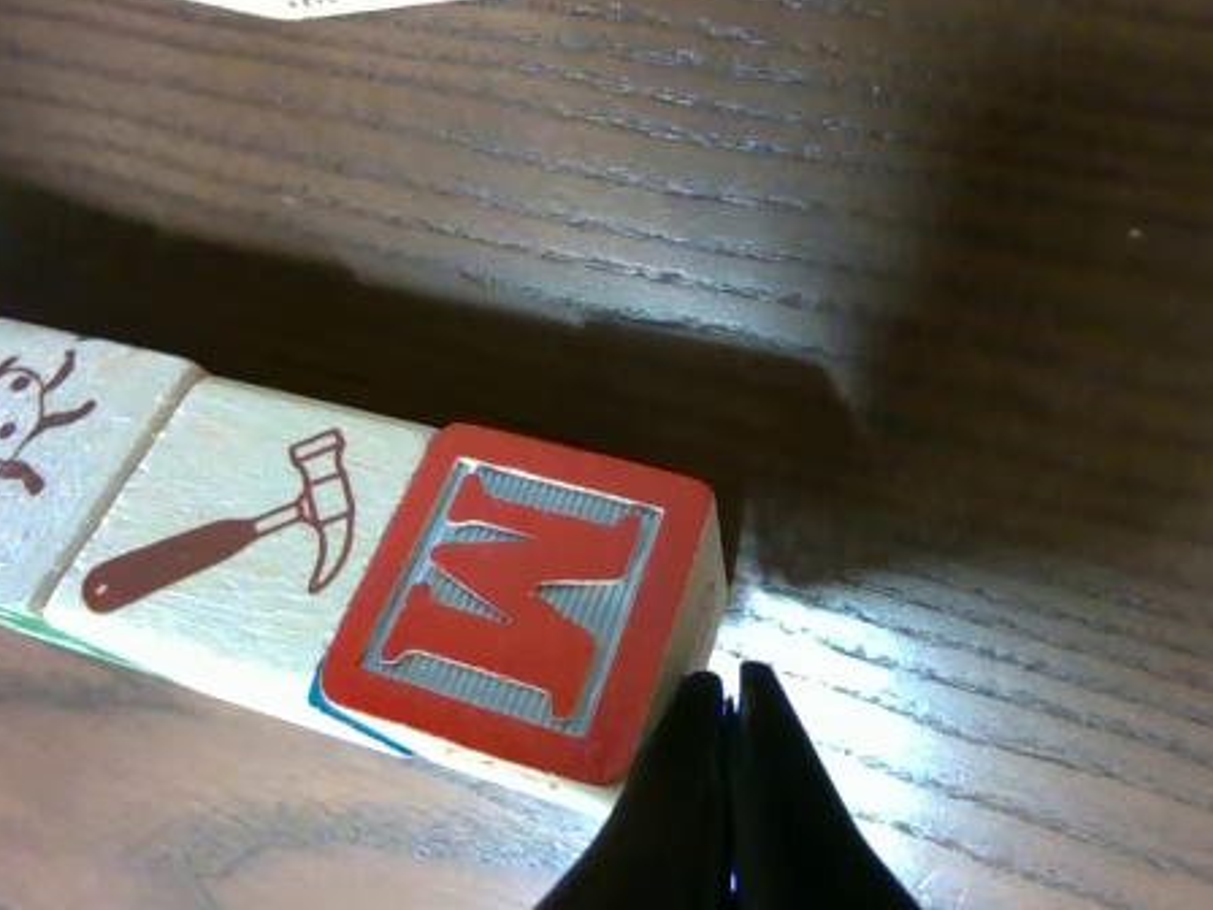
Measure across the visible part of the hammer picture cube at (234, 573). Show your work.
Actual size ≈ 3.3 cm
Endpoints: (207, 692), (277, 394)
Size in the image = sqrt((277 - 207)^2 + (692 - 394)^2) = 306 px
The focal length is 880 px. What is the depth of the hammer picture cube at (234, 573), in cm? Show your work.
Distance from the camera = focal length * actual size / size in the image = 880 * 3.3 / 306 = 9.5 cm
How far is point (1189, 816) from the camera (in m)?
0.104
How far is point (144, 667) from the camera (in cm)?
9.3
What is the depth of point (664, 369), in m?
0.105
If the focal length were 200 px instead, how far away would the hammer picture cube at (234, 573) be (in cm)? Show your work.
Distance from the camera = focal length * actual size / size in the image = 200 * 3.3 / 306 = 2.2 cm
